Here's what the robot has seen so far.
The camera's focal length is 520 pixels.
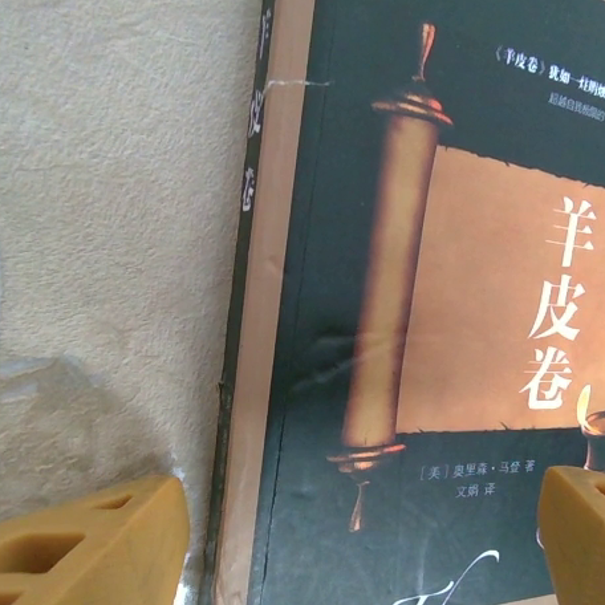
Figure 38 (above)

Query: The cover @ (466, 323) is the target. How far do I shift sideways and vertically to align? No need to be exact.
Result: Right 2 centimeters, up 2 centimeters.
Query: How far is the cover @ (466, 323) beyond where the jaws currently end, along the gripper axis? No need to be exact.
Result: Roughly 3 centimeters.
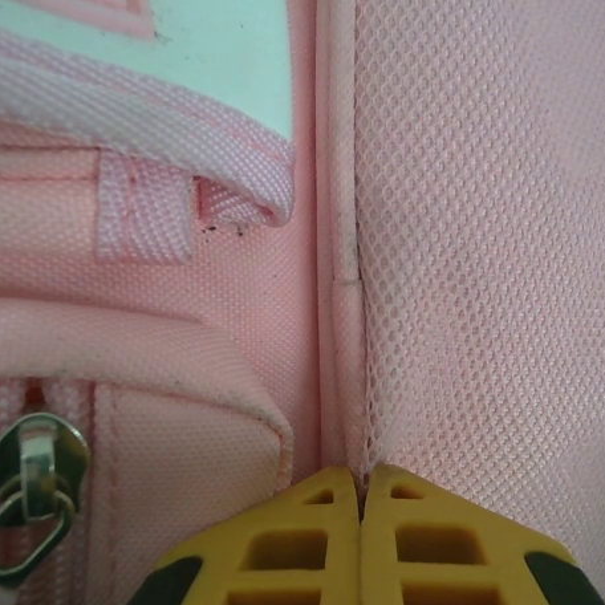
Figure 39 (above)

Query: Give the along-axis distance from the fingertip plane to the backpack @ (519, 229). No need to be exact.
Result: Roughly 3 centimeters.
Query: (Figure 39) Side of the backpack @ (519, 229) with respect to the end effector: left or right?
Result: Right.
